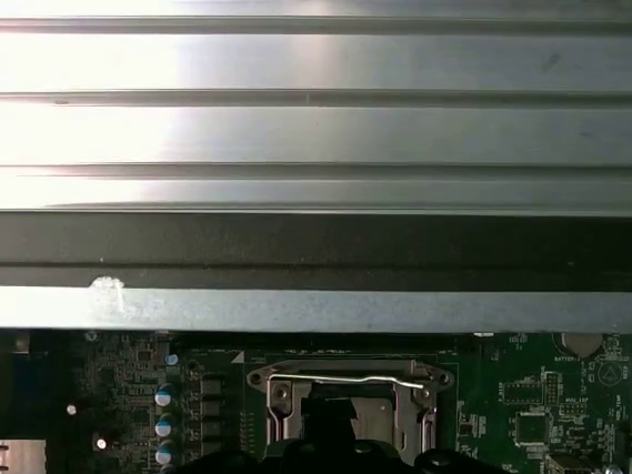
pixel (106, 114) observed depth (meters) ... 0.243
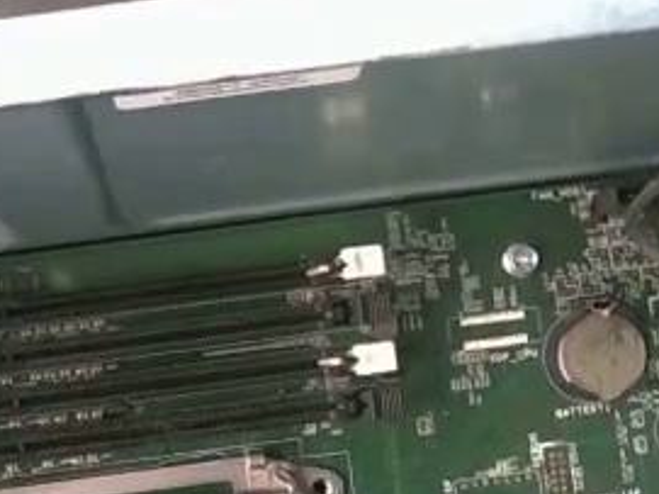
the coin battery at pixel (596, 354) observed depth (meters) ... 0.233
